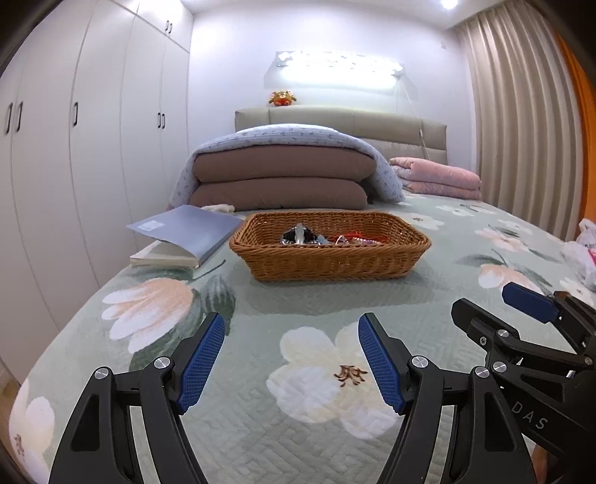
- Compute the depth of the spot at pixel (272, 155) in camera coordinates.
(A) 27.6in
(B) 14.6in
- (A) 27.6in
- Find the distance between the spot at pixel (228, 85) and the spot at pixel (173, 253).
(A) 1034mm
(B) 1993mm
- (B) 1993mm
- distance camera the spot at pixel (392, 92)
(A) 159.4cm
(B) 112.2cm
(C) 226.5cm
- (A) 159.4cm
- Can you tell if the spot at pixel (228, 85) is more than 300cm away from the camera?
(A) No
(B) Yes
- (A) No
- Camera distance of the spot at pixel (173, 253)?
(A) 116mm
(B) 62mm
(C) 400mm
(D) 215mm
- (C) 400mm
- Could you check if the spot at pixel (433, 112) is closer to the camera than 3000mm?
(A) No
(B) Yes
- (B) Yes
